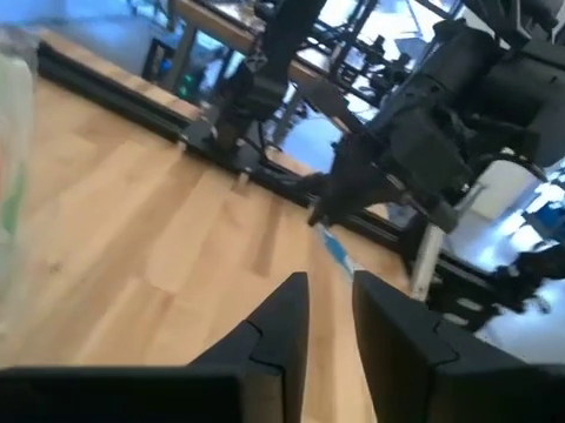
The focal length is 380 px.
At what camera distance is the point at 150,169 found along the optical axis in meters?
0.521

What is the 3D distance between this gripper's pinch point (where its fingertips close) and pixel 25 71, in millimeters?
179

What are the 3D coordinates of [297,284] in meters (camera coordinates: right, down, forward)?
(0.004, 0.018, 0.094)

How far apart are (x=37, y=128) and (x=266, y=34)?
12.45 inches

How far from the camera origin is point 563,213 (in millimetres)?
3791

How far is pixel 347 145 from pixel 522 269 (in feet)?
1.831

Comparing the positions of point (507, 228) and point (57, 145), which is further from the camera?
point (507, 228)

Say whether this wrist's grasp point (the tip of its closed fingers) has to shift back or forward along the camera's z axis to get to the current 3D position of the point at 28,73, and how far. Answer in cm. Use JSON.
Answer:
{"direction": "forward", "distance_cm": 8.0}

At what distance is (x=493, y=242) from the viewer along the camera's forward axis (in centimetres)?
362.5

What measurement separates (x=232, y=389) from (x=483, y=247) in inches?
151.37

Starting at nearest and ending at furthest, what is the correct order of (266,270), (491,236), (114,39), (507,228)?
(266,270)
(114,39)
(491,236)
(507,228)

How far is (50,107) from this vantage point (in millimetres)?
529

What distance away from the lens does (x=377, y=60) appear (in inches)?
78.39

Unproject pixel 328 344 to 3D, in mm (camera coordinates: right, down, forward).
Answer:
(51, 146, 411)

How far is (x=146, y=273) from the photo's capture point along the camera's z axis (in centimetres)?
37.6

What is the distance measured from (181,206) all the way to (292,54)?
257 mm

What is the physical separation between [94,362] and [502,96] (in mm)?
356

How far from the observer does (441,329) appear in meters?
0.068

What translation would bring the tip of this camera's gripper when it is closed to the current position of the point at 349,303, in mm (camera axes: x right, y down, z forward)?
(71, 99, 379)

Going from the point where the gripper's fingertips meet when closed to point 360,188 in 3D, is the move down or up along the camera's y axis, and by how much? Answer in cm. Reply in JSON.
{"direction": "up", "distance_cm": 4.0}

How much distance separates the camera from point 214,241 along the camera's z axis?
1.518 feet

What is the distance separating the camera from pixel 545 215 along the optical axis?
3.873 metres

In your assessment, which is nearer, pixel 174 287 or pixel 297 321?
pixel 297 321

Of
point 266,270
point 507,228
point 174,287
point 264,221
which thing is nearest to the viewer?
point 174,287

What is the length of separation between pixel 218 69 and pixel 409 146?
2.524 m

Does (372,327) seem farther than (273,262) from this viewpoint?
No

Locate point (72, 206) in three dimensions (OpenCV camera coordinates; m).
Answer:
(-0.217, -0.005, 0.402)
